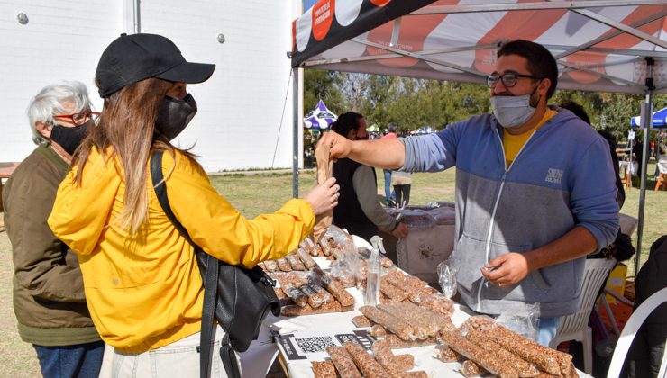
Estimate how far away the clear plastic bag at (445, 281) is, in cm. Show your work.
Endpoints: (444, 260), (449, 298)
Physical span: about 22.6 cm
Span in pixels = sqrt((449 - 444)^2 + (298 - 260)^2) = 38 px
Focal length: about 470 px
Distance from the camera = focal length * physical span / span in pixels = 470 * 22.6 / 38 = 279.5 cm
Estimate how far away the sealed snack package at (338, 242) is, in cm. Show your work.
Endpoints: (325, 232), (353, 252)
Physical span: about 27.3 cm
Span in pixels = sqrt((353 - 325)^2 + (252 - 232)^2) = 34 px
Distance from the camera = focal length * physical span / span in pixels = 470 * 27.3 / 34 = 377.4 cm
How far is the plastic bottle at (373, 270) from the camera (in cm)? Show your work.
Endpoints: (377, 235), (371, 305)
Physical span: about 39.2 cm
Span in pixels = sqrt((377 - 371)^2 + (305 - 235)^2) = 70 px
Distance from the camera = focal length * physical span / span in pixels = 470 * 39.2 / 70 = 263.2 cm
